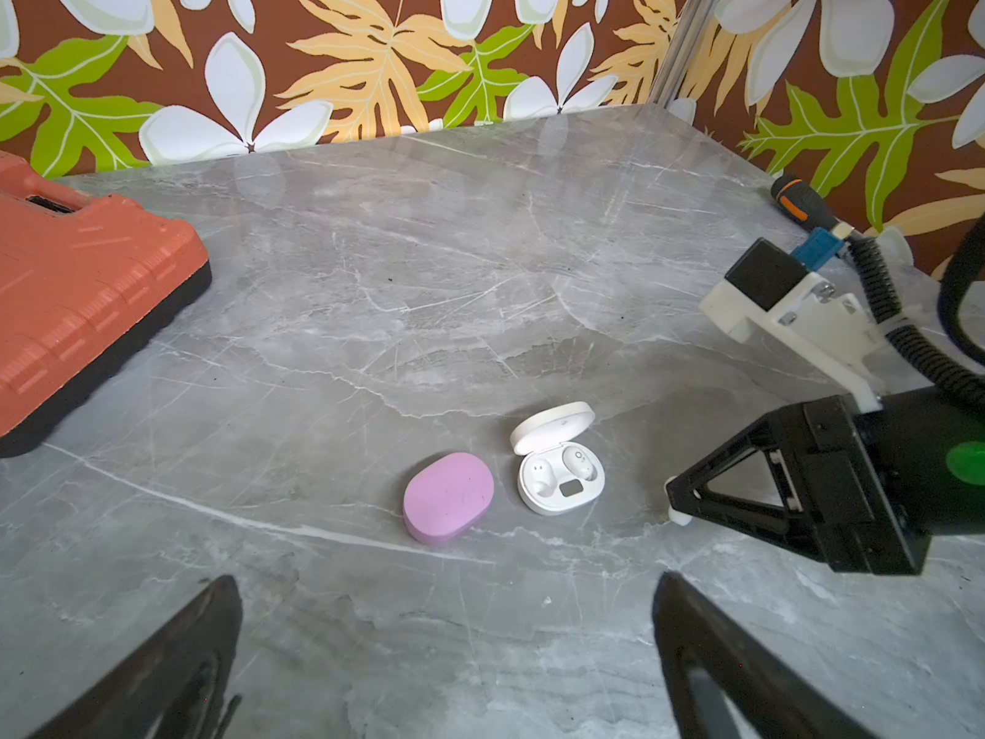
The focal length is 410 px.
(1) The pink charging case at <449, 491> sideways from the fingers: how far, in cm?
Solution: right: 0.5 cm
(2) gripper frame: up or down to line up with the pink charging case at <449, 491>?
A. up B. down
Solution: B
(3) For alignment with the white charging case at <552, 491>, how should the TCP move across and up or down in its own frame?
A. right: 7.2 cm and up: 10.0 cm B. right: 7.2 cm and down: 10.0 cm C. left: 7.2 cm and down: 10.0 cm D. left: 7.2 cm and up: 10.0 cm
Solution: B
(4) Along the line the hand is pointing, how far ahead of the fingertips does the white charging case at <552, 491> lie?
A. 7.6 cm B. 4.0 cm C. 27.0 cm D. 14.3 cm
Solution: D
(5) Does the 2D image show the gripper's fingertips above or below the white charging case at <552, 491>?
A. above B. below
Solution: B
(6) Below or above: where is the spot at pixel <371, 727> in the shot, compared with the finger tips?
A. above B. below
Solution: B
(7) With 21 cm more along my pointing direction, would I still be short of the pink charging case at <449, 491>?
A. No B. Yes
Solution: A
